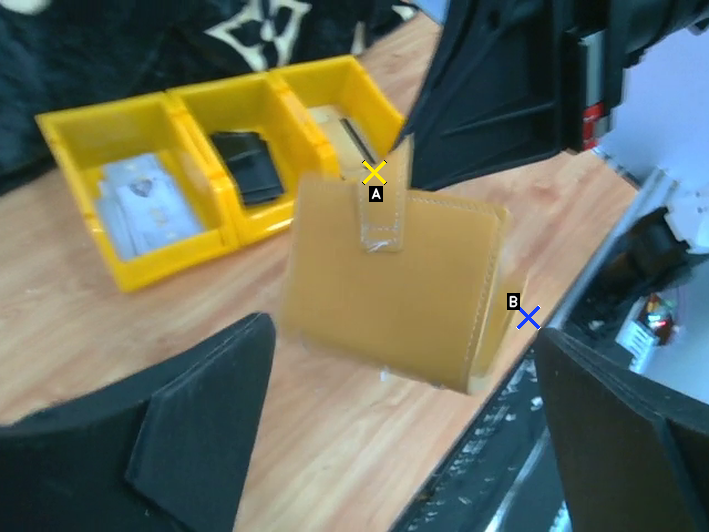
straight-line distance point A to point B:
45.1 centimeters
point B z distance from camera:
58.5 centimeters
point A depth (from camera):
20.1 centimeters
